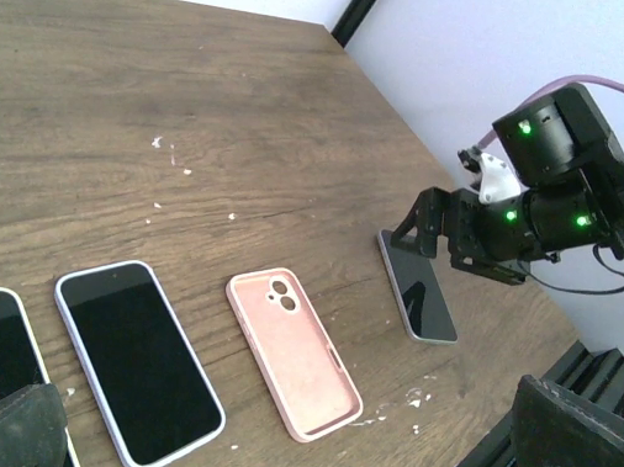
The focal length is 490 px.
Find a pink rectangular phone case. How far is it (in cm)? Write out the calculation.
Position in the image: (308, 380)
Opposite edges: (253, 273), (332, 430)
Span in the image = sqrt((332 - 253)^2 + (430 - 273)^2) = 176 px
Physical span ≈ 15.3 cm
Depth = focal length * physical span / span in the image = 490 * 15.3 / 176 = 42.6 cm
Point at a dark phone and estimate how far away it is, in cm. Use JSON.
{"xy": [416, 286], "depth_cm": 56.0}
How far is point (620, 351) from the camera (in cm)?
71.4
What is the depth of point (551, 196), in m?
0.39
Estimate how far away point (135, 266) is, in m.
0.39
